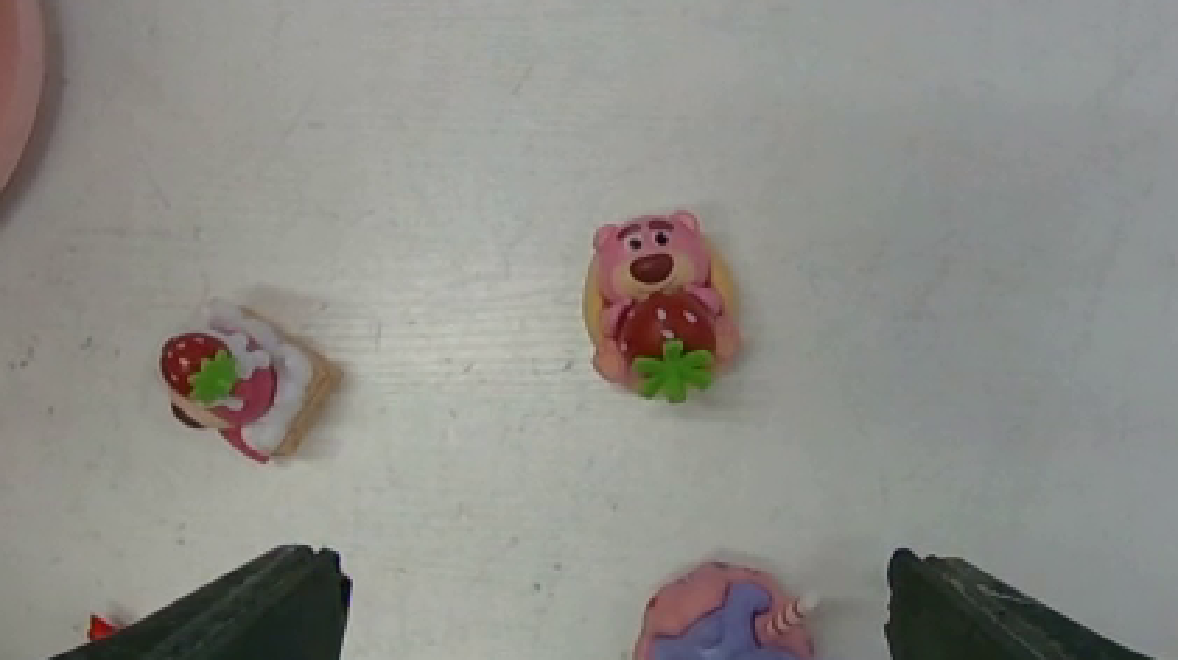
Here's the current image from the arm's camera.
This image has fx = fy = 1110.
### Of two statements, 'the strawberry cake toy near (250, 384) is left of the centre' and 'the strawberry cake toy is right of the centre', which is false, the second or the first?
The second.

### To push the strawberry cake toy aside, should the gripper travel along the right or left part of the frame?
Left.

